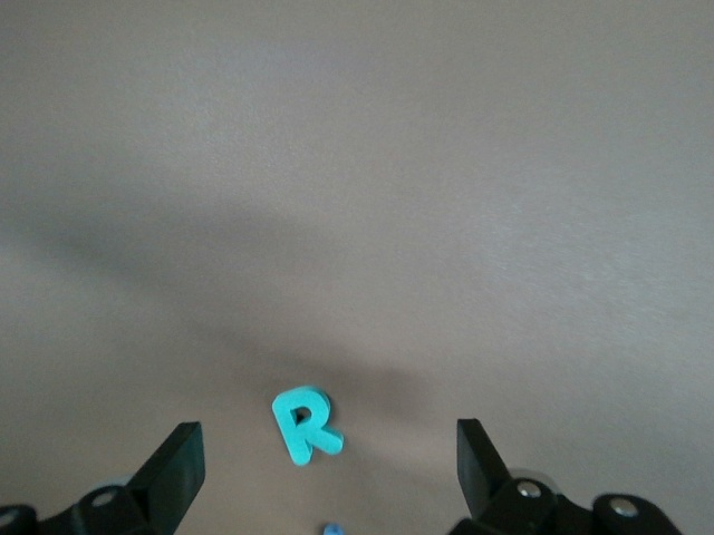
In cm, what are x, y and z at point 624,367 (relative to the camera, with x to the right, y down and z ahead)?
(12.5, 4.6, 20.2)

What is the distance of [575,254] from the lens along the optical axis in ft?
0.660

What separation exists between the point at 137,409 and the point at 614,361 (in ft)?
0.767

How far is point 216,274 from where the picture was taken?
0.210 meters

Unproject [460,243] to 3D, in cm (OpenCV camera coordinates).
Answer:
(4.7, -1.2, 20.4)

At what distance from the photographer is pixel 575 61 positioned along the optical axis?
7.78 inches

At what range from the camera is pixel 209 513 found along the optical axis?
0.216 metres

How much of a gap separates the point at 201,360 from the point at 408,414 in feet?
0.345

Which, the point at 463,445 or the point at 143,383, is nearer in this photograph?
the point at 463,445

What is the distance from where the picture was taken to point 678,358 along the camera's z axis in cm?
20.1

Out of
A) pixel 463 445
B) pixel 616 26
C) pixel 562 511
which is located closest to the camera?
pixel 562 511

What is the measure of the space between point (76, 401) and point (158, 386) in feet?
0.146

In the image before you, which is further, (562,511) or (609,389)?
(609,389)

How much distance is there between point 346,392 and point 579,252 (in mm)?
129

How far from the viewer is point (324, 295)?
0.208m

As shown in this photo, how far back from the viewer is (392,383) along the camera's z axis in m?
0.208

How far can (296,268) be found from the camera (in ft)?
0.683
